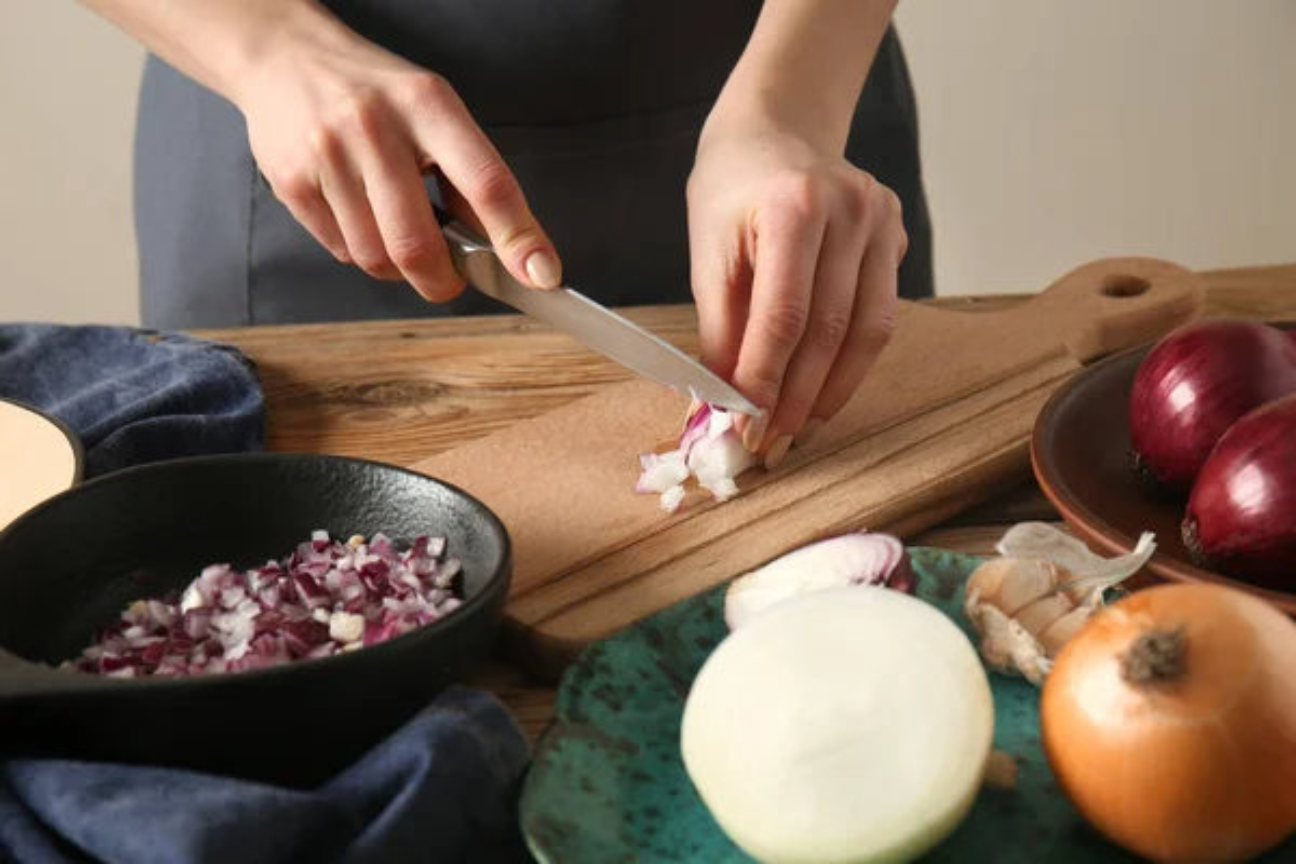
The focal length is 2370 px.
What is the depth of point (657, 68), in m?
1.304
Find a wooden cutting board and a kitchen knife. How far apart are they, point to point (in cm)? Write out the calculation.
Wooden cutting board: pixel (824, 487), depth ≈ 103.6 cm
Kitchen knife: pixel (586, 322), depth ≈ 101.6 cm
Difference across the image ≈ 12.5 cm
Depth difference = 103.6 - 101.6 = 2.0 cm
Total distance = √(difference across the image² + depth difference²) = √(12.5² + 2.0²) = 12.7 cm
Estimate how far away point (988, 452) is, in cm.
104.4
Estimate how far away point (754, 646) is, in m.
0.766
